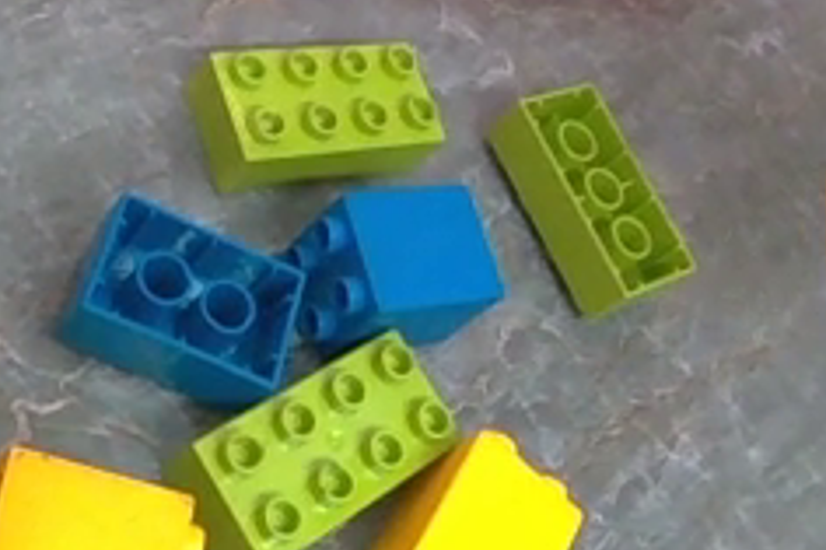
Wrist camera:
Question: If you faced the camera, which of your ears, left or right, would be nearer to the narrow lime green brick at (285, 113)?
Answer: right

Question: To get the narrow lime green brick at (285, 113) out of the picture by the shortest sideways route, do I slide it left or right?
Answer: left

